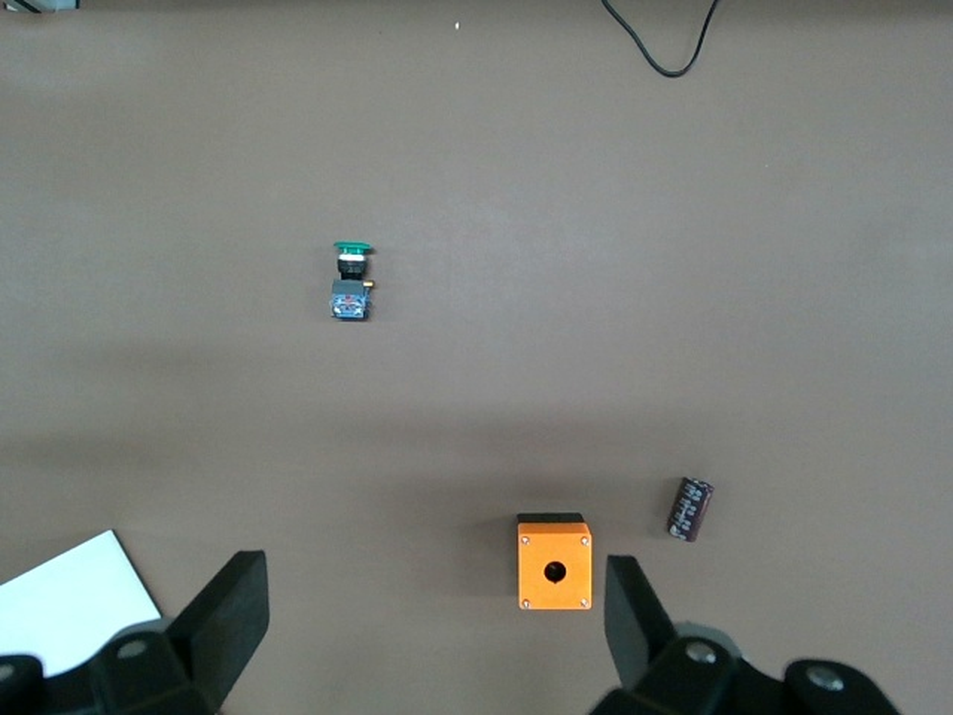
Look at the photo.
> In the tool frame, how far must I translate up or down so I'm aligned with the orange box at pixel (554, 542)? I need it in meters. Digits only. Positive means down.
0.168
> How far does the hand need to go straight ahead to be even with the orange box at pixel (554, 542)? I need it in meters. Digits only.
0.389
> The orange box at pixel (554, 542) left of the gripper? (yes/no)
No.
